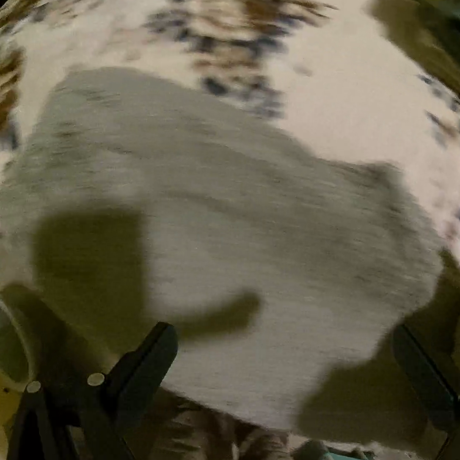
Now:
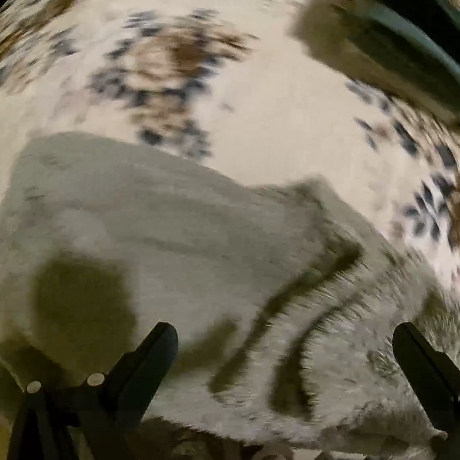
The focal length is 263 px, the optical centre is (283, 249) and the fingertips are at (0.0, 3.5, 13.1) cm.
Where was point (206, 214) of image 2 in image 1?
[266, 179]
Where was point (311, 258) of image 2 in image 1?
[370, 244]
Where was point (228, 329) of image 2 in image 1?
[263, 304]
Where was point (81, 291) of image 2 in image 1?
[103, 245]
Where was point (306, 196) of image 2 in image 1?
[378, 179]
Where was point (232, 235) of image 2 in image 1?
[291, 205]
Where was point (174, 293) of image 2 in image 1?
[211, 258]
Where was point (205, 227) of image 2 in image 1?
[263, 192]
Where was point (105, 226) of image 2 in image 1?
[145, 174]
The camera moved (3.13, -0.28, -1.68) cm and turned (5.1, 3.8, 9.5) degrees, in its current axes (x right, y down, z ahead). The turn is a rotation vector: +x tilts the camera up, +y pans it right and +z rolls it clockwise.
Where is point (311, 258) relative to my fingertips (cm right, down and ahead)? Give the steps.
Match in image 1: (370, 244)
Lens distortion: too large to triangulate
Estimated depth: about 21.1 cm
Right of the camera = (x - centre x) * depth / focal length = (311 - 283) * 21.1 / 263 = 2.2 cm
Down from the camera = (y - centre y) * depth / focal length = (258 - 249) * 21.1 / 263 = 0.7 cm
Offset = (right, down, depth) - fingertips = (2.2, 0.7, 21.1) - (0.0, 3.5, 13.1) = (2.2, -2.8, 8.0) cm
Would closing now pinch that exact spot? no
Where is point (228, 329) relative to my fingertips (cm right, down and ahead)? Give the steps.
Match in image 1: (263, 304)
Lens distortion: too large to triangulate
Estimated depth: about 20.2 cm
Right of the camera: about -4.5 cm
Down from the camera: about 6.5 cm
Offset = (right, down, depth) - fingertips = (-4.5, 6.5, 20.2) - (0.0, 3.5, 13.1) = (-4.5, 3.0, 7.1) cm
Would closing now pinch that exact spot? no
